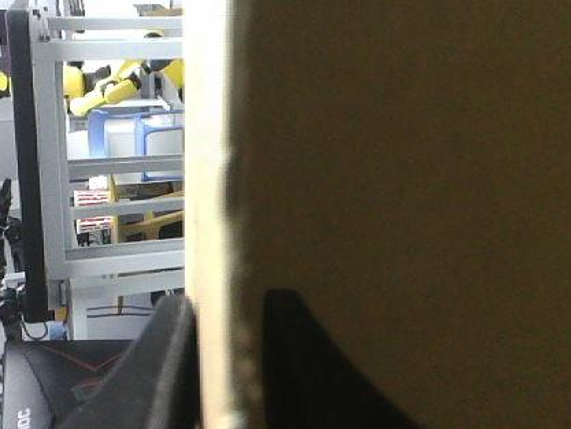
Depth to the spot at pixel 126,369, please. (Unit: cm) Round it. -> Maybe 9 cm.
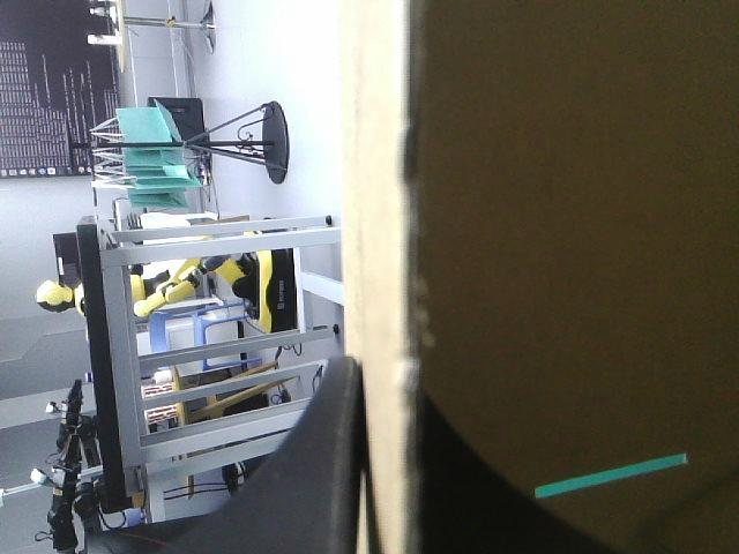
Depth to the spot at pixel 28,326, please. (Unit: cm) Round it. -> Maybe 435 cm.
